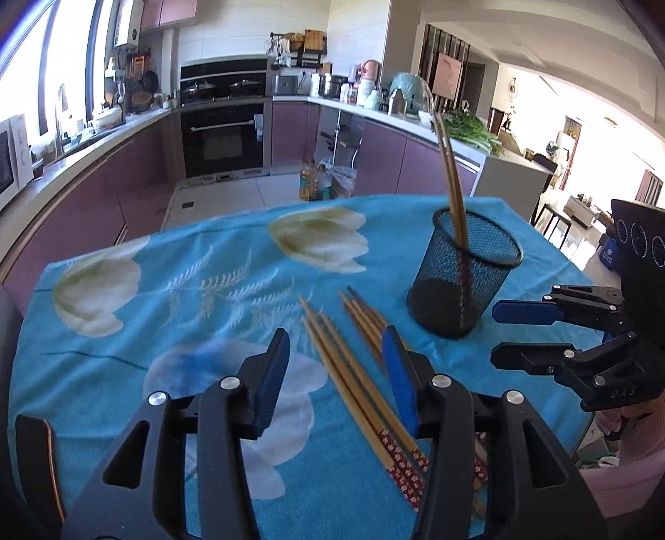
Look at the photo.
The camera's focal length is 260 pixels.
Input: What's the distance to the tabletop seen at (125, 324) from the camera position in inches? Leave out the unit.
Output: 7.4
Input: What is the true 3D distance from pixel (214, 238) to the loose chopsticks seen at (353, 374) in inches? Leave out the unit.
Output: 8.7
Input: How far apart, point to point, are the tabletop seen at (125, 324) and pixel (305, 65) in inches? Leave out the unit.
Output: 115.5
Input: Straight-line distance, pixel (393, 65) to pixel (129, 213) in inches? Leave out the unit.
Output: 75.1
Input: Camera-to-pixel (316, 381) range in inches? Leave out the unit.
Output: 7.4
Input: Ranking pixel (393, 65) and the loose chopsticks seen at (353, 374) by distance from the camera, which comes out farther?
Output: pixel (393, 65)
